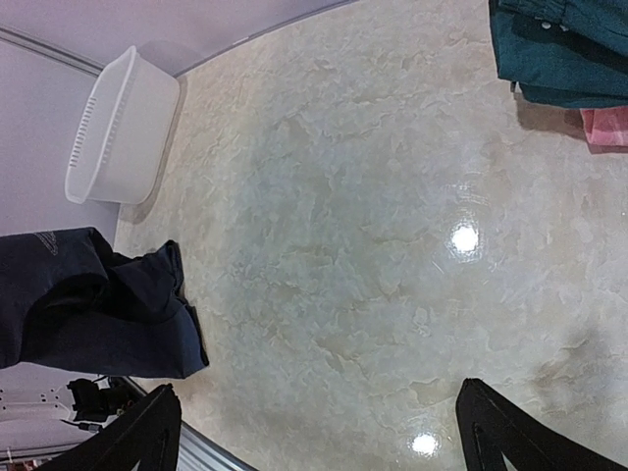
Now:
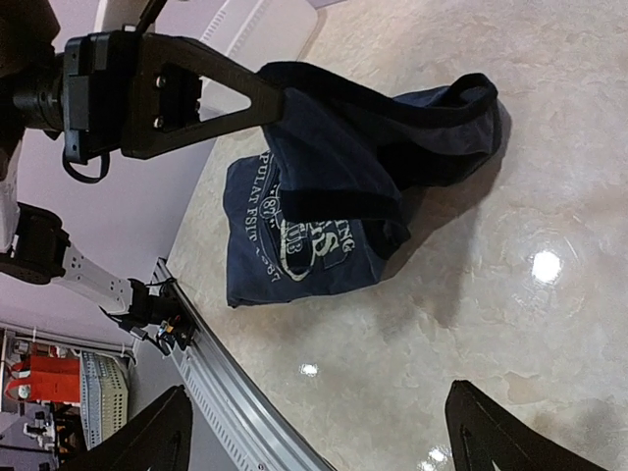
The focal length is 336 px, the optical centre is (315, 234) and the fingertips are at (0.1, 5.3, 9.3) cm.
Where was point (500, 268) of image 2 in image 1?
[379, 298]
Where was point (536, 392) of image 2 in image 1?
[441, 392]
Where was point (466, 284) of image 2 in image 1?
[354, 319]
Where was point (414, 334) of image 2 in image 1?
[326, 370]
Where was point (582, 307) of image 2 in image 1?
[458, 314]
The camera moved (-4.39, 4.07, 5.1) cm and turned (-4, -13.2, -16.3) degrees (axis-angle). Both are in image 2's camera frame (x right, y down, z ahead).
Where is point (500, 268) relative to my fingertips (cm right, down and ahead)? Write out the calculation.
Same point in image 1: (379, 298)
Lens distortion: too large to triangulate
Depth ≈ 27.3 cm
Right of the camera ≈ 16.9 cm
Down from the camera ≈ 3.1 cm
Offset = (right, down, depth) - fingertips = (16.9, 3.1, 27.3) - (0.1, 5.3, 9.3) = (16.8, -2.2, 18.0) cm
Between the fingers? no
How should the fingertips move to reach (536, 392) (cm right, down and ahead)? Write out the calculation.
Same point in image 1: (441, 392)
Lens distortion: too large to triangulate
Depth ≈ 21.7 cm
Right of the camera ≈ 18.5 cm
Down from the camera ≈ 13.2 cm
Offset = (right, down, depth) - fingertips = (18.5, 13.2, 21.7) - (0.1, 5.3, 9.3) = (18.4, 7.9, 12.4) cm
Between the fingers? no
